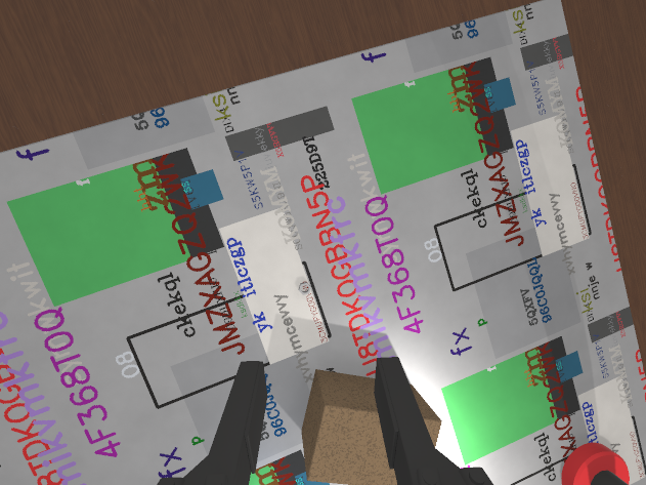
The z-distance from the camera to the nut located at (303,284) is 345 millimeters.
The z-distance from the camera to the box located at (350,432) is 295 millimeters.
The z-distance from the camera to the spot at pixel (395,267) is 367 millimeters.
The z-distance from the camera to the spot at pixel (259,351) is 349 millimeters.
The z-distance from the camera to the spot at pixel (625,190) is 1162 millimeters.
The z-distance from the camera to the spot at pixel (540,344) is 406 millimeters.
